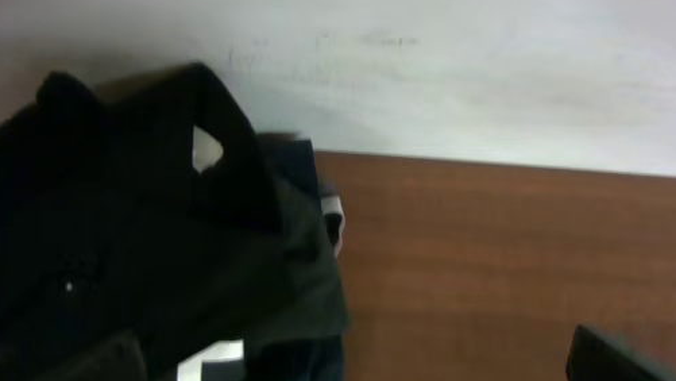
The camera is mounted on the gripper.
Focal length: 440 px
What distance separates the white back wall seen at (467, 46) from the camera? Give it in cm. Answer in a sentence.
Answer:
The picture puts the white back wall seen at (467, 46) at a depth of 28.3cm.
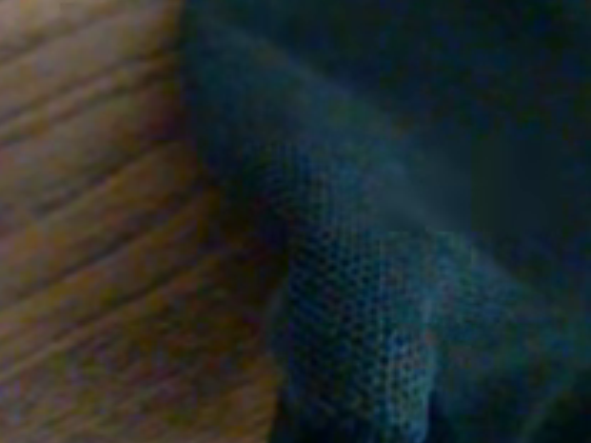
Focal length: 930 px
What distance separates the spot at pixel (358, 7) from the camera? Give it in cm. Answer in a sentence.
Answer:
The picture puts the spot at pixel (358, 7) at a depth of 13.3cm.
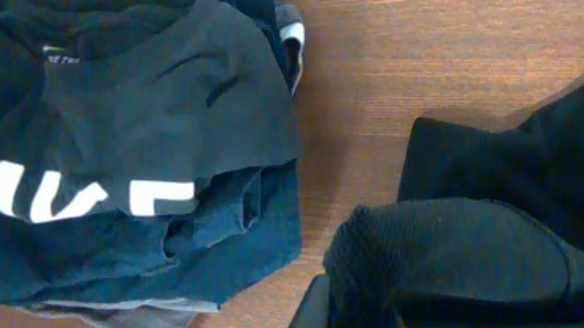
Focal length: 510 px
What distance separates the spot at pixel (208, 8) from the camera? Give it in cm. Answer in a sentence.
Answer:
The picture puts the spot at pixel (208, 8) at a depth of 36.9cm.
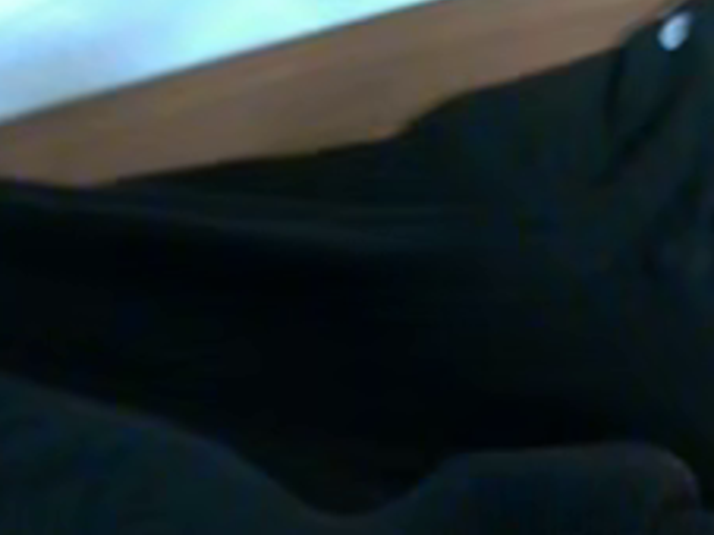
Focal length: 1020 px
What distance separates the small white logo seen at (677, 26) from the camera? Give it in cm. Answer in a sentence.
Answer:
The picture puts the small white logo seen at (677, 26) at a depth of 51.4cm.
